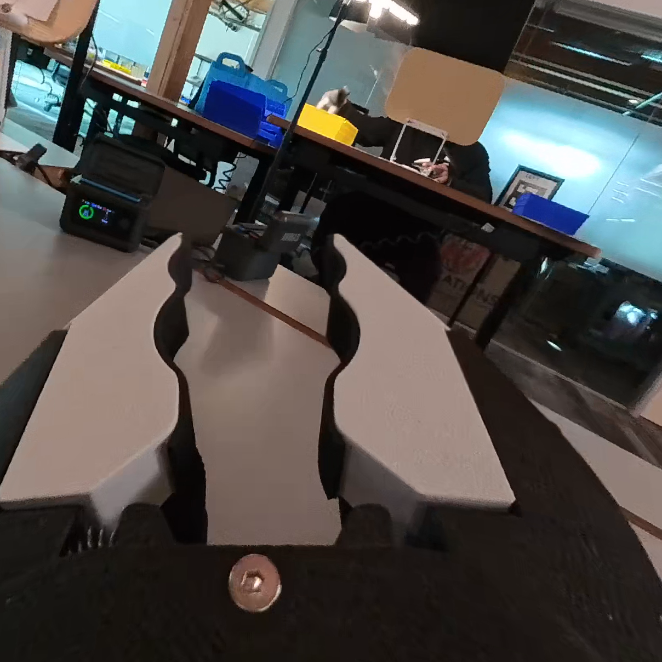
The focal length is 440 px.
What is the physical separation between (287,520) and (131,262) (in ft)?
0.919

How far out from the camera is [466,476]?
0.073 meters

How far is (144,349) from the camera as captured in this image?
3.33 inches

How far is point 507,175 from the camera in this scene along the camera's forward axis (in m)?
3.499

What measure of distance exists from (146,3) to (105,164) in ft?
14.940

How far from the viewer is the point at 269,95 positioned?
2120 millimetres

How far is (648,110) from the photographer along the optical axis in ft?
10.815

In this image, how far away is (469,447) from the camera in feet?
0.252

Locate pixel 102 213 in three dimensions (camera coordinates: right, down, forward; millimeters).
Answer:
(-214, -110, 372)

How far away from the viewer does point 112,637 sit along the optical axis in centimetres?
4.7

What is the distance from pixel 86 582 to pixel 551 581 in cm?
5.5

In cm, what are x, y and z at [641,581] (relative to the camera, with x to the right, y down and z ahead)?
(3.6, 2.9, 6.5)

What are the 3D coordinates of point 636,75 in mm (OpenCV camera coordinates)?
(2083, -1809, 3262)

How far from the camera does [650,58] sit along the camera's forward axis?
3.212 metres

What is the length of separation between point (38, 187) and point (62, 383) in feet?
1.624

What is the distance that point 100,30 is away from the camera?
363.7 cm

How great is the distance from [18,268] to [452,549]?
13.27 inches
